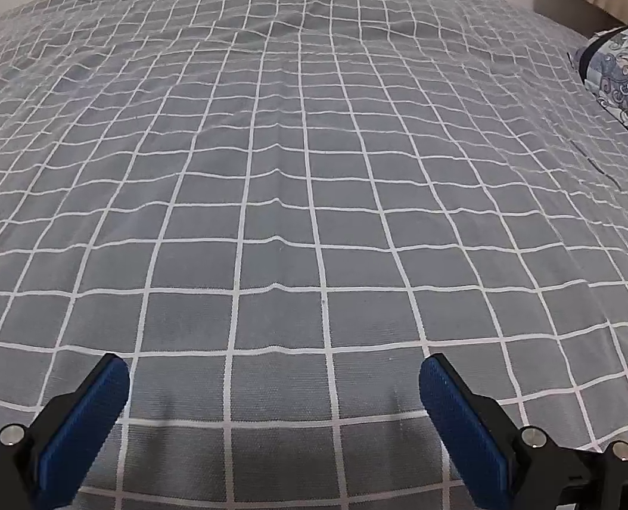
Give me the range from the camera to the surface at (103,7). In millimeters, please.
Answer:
~561 millimeters
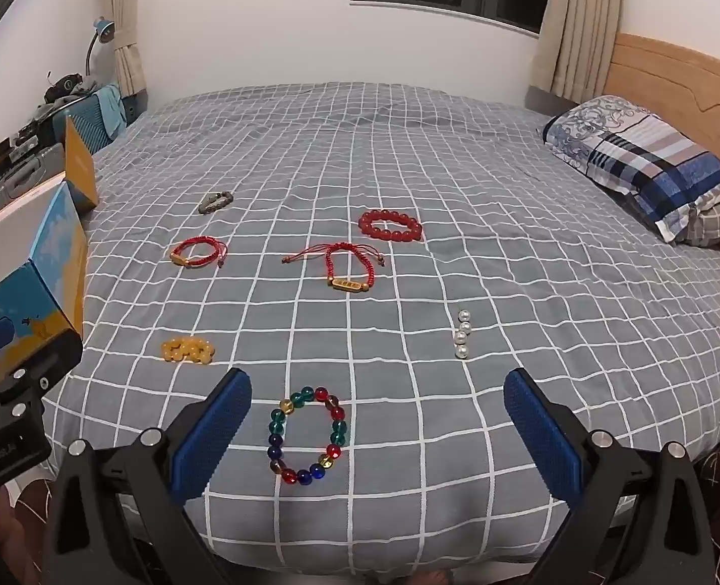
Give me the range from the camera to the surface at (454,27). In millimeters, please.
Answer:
~854 millimeters
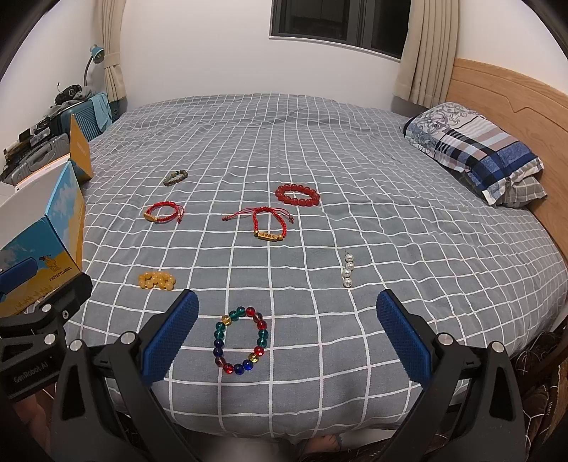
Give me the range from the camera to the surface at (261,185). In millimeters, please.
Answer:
~429 millimeters
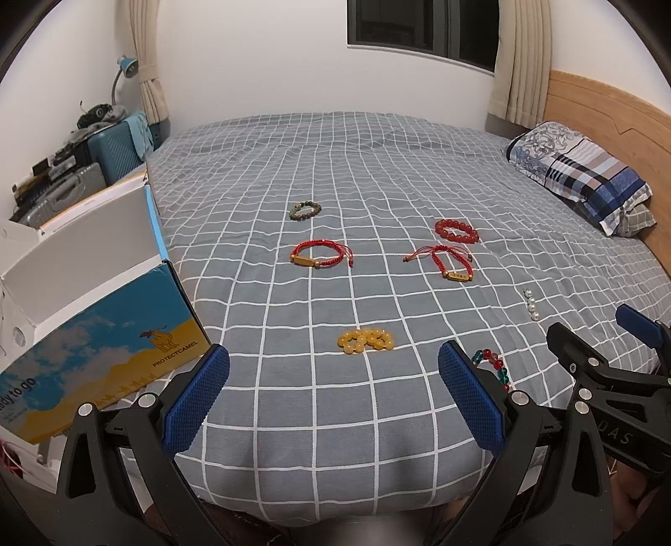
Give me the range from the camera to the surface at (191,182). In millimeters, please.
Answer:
~632 millimeters
